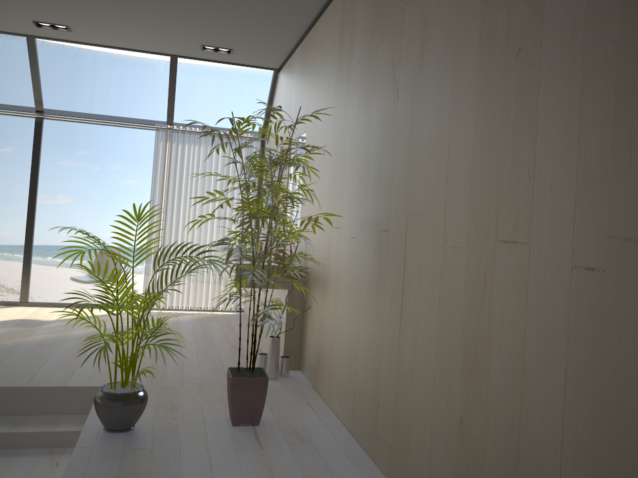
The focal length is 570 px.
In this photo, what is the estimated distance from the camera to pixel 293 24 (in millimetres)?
4686

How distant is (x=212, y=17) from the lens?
4.67m

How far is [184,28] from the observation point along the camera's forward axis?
498cm

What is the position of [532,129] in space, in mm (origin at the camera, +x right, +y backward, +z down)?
(626, -1659, -320)

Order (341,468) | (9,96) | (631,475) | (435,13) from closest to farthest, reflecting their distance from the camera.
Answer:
(631,475) < (435,13) < (341,468) < (9,96)

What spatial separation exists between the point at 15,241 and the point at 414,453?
15.4 m

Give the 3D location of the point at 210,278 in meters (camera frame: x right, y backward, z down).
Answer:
(-1.24, -6.61, 0.46)

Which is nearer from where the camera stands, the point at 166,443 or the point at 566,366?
the point at 566,366

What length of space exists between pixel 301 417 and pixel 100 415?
108cm

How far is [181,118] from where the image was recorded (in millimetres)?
16416

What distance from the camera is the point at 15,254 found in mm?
15199

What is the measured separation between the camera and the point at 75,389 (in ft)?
11.7

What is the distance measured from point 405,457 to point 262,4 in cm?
338

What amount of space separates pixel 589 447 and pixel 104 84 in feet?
54.6

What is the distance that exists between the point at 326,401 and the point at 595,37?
8.94 ft

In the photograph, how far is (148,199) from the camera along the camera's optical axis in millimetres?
16347

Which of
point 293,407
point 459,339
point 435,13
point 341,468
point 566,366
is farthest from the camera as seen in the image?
point 293,407

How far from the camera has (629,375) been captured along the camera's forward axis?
1.28 m

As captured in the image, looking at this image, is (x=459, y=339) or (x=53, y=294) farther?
(x=53, y=294)

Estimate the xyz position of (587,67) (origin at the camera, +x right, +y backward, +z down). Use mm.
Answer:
(689, -1443, -441)

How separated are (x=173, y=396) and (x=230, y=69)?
14413 millimetres

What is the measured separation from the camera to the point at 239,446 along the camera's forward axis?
2.83m

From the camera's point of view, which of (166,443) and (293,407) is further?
(293,407)
